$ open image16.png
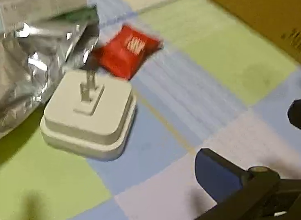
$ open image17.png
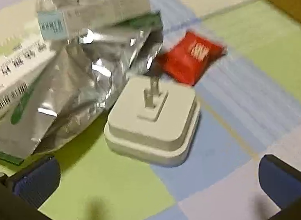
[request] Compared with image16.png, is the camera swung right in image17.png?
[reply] no
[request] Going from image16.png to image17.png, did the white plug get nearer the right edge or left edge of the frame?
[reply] right edge
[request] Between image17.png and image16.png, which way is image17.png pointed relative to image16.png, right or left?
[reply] left
